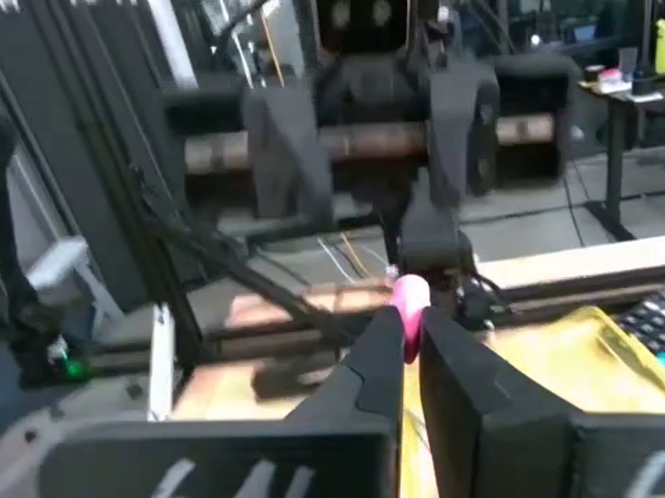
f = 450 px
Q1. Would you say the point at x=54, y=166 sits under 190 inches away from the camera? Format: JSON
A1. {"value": true}

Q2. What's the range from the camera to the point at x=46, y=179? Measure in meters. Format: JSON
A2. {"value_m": 2.589}

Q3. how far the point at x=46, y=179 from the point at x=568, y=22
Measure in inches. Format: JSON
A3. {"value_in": 138.9}

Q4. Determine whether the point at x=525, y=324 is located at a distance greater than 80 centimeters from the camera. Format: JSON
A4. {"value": false}

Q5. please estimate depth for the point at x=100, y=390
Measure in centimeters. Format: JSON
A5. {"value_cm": 203.3}

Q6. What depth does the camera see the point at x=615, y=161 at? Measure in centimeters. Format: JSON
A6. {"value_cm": 232.5}

